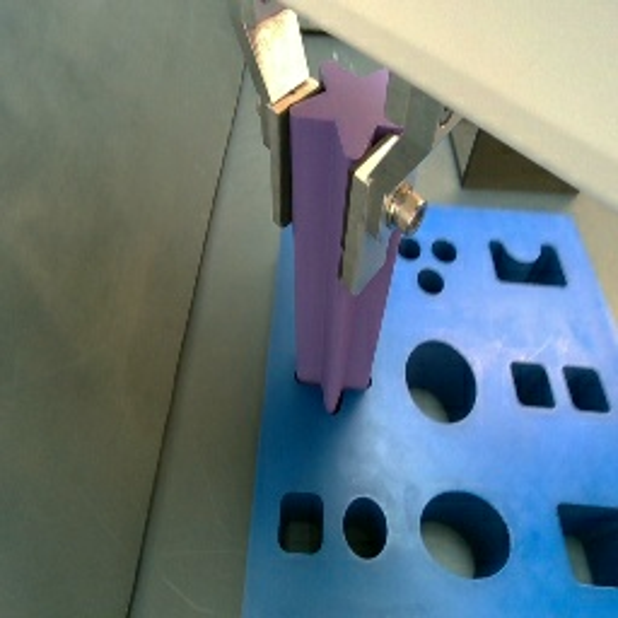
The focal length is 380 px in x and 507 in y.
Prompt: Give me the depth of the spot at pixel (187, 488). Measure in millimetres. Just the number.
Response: 250

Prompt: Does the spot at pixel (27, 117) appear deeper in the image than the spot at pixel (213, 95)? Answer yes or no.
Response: No

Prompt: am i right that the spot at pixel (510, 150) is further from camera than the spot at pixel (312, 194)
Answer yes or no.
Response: Yes

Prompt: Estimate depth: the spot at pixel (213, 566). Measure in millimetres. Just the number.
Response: 229

